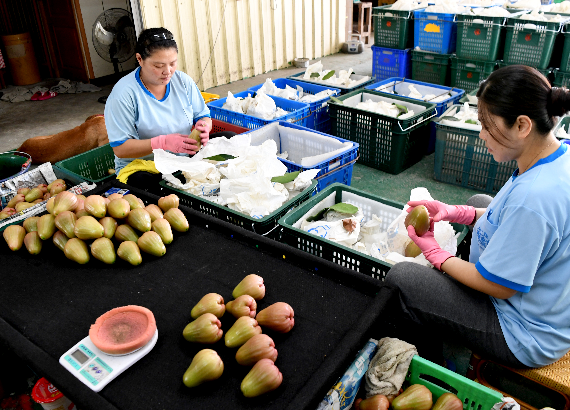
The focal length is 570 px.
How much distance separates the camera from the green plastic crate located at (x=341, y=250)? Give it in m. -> 1.612 m.
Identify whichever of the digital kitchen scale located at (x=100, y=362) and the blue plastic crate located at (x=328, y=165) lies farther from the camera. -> The blue plastic crate is more distant.
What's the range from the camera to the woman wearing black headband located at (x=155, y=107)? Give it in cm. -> Around 213.9 cm.
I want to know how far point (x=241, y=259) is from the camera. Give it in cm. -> Roughly 156.2 cm from the viewpoint.
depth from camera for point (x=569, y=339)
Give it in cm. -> I'd estimate 135.6 cm.
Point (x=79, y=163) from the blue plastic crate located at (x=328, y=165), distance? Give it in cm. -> 105.6 cm
